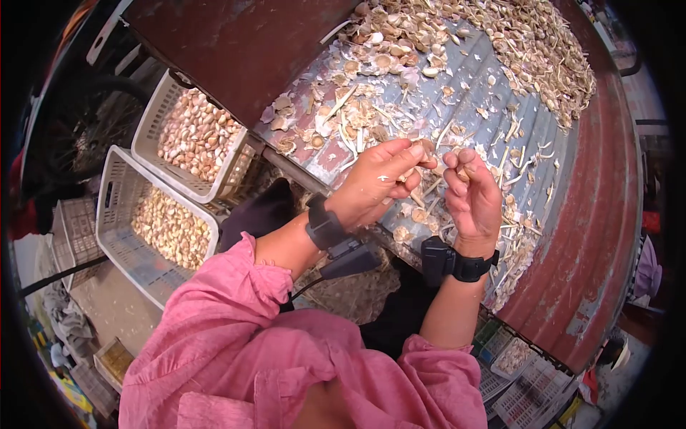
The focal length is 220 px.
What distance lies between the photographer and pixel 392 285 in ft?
2.393

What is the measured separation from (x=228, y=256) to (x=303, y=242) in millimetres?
95

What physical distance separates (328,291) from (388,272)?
0.653 feet

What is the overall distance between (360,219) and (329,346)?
0.170 m

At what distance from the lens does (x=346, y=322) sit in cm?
40.6

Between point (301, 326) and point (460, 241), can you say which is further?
point (301, 326)

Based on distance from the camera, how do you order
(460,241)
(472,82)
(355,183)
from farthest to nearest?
1. (472,82)
2. (460,241)
3. (355,183)

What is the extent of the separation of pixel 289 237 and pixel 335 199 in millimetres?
66

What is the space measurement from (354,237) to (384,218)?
3.03 inches

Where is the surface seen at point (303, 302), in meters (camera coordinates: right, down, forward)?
(-0.116, 0.261, 0.604)

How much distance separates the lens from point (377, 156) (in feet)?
0.765

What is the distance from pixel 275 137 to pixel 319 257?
0.590ft

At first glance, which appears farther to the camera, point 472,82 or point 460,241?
point 472,82

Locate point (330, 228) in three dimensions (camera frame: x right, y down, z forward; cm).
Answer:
(-1.3, 1.5, 22.8)

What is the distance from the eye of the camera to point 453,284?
257mm

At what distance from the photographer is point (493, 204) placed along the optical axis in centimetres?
20.2

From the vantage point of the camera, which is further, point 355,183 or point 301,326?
point 301,326

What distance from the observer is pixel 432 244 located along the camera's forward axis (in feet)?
0.874

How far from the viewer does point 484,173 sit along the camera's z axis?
20.0 centimetres

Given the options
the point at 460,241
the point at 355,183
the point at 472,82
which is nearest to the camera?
the point at 355,183

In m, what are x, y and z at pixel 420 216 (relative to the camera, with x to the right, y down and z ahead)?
(0.116, 0.003, 0.315)

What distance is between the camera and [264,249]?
23.7 cm

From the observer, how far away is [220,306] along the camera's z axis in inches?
7.54
